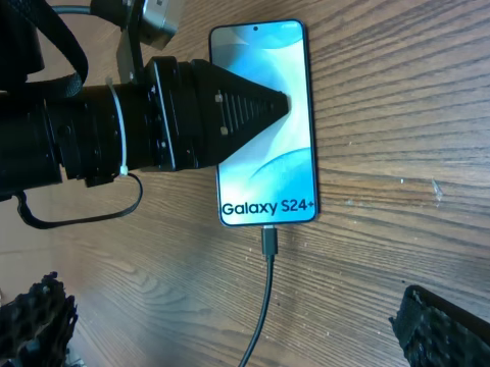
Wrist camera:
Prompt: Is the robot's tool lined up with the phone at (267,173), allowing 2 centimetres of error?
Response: nope

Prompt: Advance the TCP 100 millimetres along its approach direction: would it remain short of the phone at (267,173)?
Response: yep

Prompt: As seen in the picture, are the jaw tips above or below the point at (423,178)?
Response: below

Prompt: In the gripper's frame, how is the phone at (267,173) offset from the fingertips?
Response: right by 2.0 centimetres, then down by 3.1 centimetres, then forward by 16.6 centimetres

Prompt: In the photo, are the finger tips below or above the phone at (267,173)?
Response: below

